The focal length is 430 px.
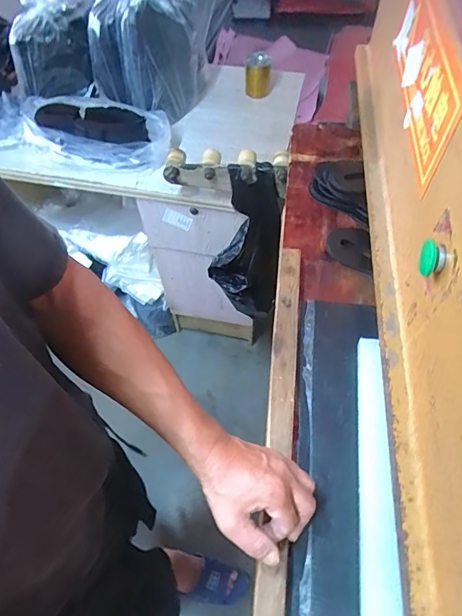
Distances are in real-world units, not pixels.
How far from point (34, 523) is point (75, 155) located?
0.918m

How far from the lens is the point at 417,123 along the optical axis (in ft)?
1.824

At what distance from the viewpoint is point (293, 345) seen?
0.602 m

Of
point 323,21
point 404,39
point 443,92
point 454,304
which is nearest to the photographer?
point 454,304

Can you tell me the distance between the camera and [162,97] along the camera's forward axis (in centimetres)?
109.9

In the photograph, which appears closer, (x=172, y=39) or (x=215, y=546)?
(x=172, y=39)

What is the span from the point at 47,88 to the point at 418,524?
134.0 centimetres

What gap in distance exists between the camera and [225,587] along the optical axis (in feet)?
3.839

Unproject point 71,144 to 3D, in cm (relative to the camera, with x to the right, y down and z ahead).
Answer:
(-38.0, -38.7, 101.5)

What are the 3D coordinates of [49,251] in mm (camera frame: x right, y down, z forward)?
(-166, -52, 391)

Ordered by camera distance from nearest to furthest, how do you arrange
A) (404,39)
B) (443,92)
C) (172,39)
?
(443,92), (404,39), (172,39)

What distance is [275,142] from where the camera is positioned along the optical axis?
109.8cm

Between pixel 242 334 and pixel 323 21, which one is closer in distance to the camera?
pixel 242 334

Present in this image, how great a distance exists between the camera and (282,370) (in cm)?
58.1

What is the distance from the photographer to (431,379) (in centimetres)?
44.6

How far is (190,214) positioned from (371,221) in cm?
51.0

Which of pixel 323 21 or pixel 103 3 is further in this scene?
pixel 323 21

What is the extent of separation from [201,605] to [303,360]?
3.163 ft

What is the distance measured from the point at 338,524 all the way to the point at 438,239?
1.122 feet

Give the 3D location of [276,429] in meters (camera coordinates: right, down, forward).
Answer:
(0.058, 0.155, 0.545)

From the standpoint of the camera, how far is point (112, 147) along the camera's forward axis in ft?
3.316

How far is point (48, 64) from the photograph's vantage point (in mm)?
1079

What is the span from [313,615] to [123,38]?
1.128 metres
